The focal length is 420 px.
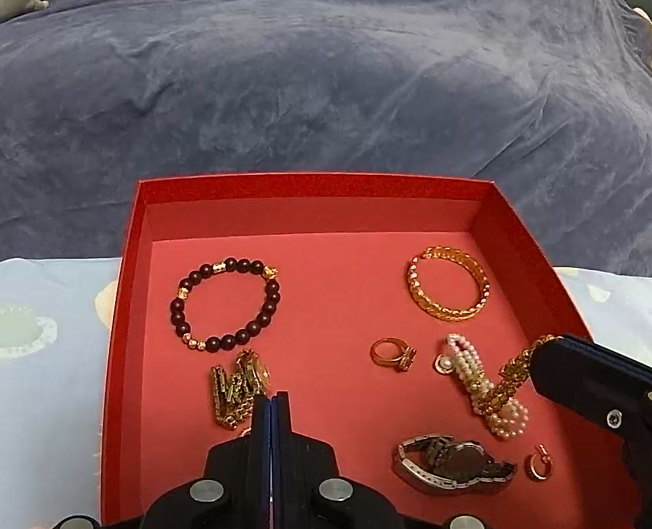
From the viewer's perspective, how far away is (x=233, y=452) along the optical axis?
0.296 feet

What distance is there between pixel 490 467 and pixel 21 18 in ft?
3.61

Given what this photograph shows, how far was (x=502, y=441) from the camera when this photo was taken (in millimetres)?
198

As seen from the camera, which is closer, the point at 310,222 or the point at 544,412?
the point at 544,412

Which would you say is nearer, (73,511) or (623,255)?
(73,511)

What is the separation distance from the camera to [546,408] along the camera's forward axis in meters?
0.22

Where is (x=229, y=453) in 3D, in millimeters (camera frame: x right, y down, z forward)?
(-22, 45, 90)

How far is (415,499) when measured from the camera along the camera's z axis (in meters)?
0.17

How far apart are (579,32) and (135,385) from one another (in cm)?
132.6

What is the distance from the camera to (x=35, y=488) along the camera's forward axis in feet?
0.45

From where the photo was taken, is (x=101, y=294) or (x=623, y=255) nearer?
(x=101, y=294)

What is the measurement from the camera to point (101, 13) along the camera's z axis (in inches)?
25.24

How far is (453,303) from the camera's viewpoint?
0.853ft

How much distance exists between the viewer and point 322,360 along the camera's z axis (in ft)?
0.72

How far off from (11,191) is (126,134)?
0.860 ft

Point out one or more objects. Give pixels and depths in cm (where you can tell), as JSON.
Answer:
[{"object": "dark bead bracelet", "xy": [227, 305]}, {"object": "blue-grey throw", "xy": [304, 41], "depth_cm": 60.5}, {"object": "gold chain", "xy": [510, 381]}, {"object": "silver watch", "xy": [449, 464], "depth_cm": 17.5}, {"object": "red tray", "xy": [126, 324], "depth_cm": 17.4}, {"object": "gold bangle", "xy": [447, 283]}]

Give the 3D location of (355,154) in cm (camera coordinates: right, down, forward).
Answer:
(5.1, -18.1, 67.2)

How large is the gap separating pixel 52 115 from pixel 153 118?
180 millimetres
